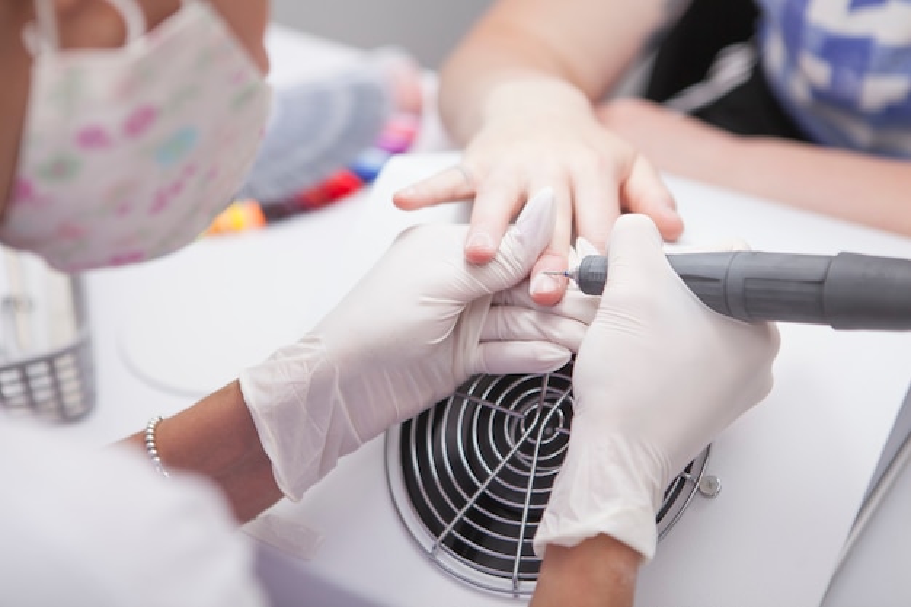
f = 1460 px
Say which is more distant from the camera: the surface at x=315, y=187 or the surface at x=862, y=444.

surface at x=315, y=187

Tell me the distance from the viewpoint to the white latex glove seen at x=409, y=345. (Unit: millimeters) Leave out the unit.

778

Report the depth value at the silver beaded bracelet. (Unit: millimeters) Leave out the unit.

796

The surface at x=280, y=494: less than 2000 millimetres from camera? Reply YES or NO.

YES

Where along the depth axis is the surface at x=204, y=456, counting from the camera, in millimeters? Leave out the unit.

797

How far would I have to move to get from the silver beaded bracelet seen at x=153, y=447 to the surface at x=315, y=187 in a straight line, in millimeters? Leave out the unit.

312

